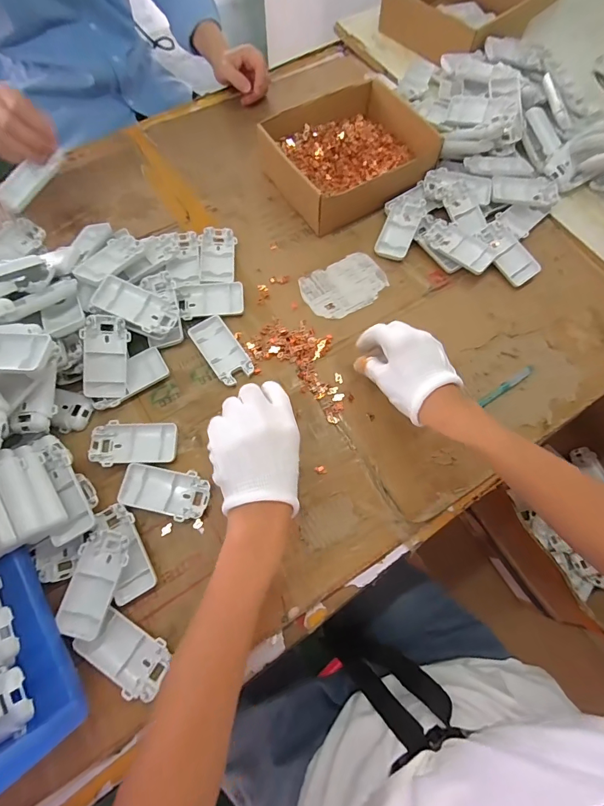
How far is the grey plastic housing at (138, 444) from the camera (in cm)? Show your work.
Endpoints: (89, 444), (177, 444)
Real size ≈ 10.1 cm
Size in the image = 177 - 89 = 88 px
Focal length ≈ 400 px
Distance = focal length × real size / size in the image = 400 × 10.1 / 88 = 45.9 cm
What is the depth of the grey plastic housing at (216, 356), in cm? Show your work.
Endpoints: (194, 324), (236, 385)
Real size ≈ 9.2 cm
Size in the image = √((236 - 194)² + (385 - 324)²) = 74 px
Distance = focal length × real size / size in the image = 400 × 9.2 / 74 = 49.7 cm
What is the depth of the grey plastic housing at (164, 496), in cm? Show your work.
Endpoints: (122, 479), (208, 504)
Real size ≈ 9.9 cm
Size in the image = √((208 - 122)² + (504 - 479)²) = 90 px
Distance = focal length × real size / size in the image = 400 × 9.9 / 90 = 44.0 cm
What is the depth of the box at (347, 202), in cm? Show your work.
Endpoints: (275, 187), (419, 115)
Real size ≈ 24.2 cm
Size in the image = √((419 - 275)² + (187 - 115)²) = 161 px
Distance = focal length × real size / size in the image = 400 × 24.2 / 161 = 60.1 cm
